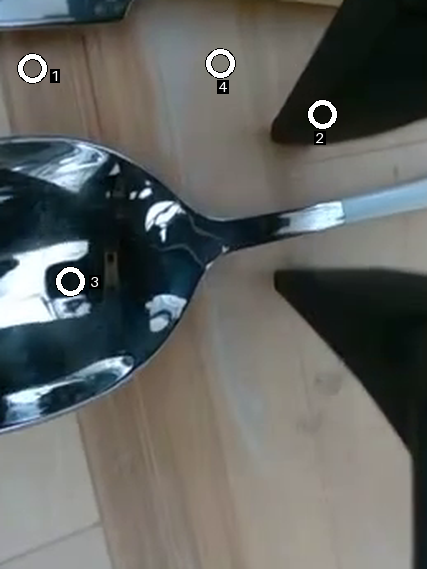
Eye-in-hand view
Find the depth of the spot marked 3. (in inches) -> 3.1 inches
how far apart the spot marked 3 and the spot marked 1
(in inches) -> 1.4 inches
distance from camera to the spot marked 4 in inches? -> 3.8 inches
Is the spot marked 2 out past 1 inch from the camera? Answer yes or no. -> yes
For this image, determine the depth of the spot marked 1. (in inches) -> 3.3 inches
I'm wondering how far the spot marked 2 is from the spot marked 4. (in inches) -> 0.9 inches
